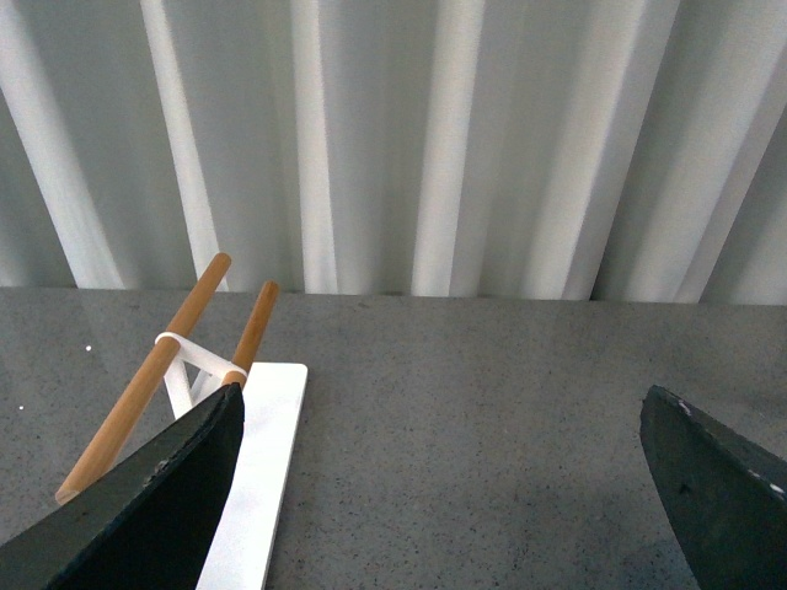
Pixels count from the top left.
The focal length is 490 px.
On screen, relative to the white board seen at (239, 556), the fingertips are higher.
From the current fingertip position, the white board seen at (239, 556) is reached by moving 11.6 cm to the left, 25.4 cm down and 12.9 cm forward.
